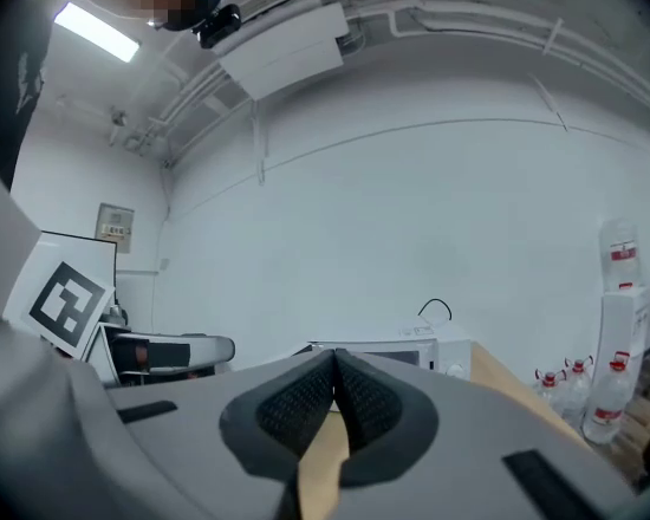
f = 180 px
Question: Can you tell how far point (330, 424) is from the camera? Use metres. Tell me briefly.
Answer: Maybe 0.386 m.

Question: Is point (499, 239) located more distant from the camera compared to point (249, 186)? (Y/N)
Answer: N

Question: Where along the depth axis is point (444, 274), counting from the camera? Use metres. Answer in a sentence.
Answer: That's 0.776 m.

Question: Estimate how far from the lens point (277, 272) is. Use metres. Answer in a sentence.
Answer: Its depth is about 1.131 m.

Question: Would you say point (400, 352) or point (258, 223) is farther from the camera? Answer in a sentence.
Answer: That's point (258, 223).

